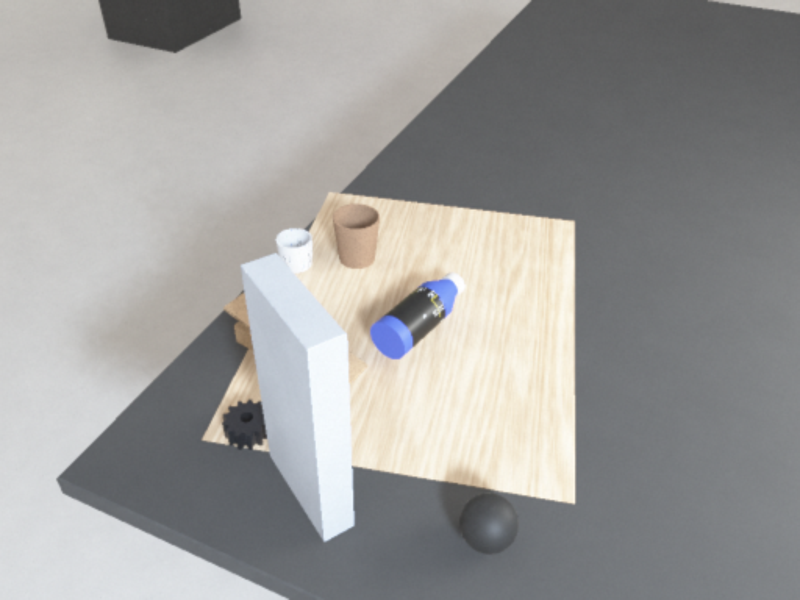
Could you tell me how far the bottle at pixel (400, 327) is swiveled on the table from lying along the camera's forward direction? Roughly 36°.
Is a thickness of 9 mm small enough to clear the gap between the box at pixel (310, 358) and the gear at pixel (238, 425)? Yes.
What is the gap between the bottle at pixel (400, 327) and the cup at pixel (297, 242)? Roughly 162 mm.
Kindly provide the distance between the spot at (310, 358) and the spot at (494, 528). Roughly 241 mm.
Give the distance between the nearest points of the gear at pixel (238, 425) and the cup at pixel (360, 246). Roughly 270 mm.
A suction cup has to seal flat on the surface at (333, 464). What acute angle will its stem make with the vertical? Roughly 90°.
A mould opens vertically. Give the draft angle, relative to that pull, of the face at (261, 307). Roughly 1°.
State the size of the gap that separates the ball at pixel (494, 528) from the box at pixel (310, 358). Roughly 96 mm.
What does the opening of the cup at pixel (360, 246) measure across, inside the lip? Roughly 59 mm.
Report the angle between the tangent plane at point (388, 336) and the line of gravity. Roughly 1°.
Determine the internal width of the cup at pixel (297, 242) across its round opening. Roughly 43 mm.
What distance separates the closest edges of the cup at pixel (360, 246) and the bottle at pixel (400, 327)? Roughly 103 mm.
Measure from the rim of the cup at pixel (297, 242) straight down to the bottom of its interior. Roughly 39 mm.
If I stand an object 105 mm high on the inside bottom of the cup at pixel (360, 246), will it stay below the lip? No.
